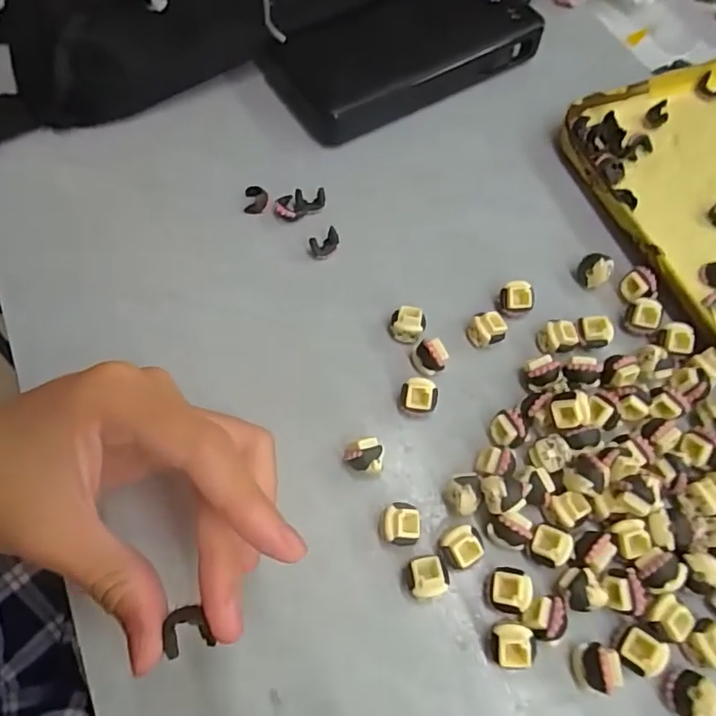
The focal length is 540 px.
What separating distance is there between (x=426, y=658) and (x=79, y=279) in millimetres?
233

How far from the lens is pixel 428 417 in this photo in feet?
0.799

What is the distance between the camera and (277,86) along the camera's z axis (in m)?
0.329

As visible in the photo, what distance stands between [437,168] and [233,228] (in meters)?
0.119

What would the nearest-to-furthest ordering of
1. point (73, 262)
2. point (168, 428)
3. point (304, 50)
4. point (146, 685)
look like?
point (168, 428)
point (146, 685)
point (73, 262)
point (304, 50)

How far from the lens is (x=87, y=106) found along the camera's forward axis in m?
0.308

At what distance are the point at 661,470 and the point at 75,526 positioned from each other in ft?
0.718

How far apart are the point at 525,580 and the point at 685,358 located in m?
0.130

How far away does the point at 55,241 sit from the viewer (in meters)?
0.275

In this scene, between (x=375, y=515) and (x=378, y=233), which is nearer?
(x=375, y=515)

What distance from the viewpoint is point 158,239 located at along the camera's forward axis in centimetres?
27.8

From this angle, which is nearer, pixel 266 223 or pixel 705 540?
pixel 705 540

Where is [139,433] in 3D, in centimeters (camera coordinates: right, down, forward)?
(-6.6, 2.3, 16.4)

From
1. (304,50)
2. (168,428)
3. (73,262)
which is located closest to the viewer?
(168,428)

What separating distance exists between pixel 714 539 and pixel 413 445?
0.122 meters

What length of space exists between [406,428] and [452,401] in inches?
1.00

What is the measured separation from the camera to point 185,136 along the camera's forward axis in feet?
1.029

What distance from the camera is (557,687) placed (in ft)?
0.663

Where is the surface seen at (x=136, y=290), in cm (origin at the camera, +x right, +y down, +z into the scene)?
(-10.9, -3.3, 26.6)

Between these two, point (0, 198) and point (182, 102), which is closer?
point (0, 198)

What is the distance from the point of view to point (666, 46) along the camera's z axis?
1.198ft

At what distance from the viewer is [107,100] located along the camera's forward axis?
12.23 inches

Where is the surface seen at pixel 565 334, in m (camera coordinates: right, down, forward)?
(0.096, -0.011, 0.250)
